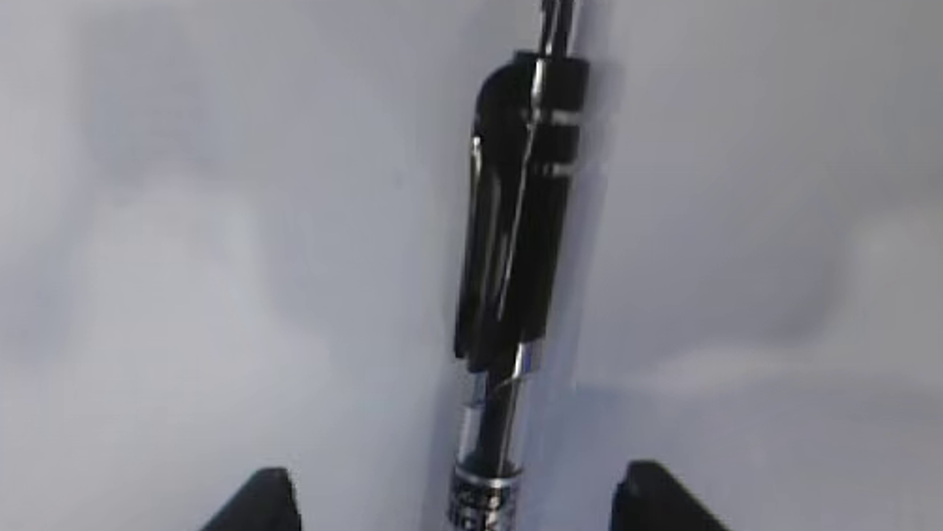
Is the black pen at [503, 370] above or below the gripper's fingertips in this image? Above.
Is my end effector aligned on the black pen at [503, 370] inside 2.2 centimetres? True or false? True.
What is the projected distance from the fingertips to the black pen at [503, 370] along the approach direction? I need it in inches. Approx. 1.0 inches.
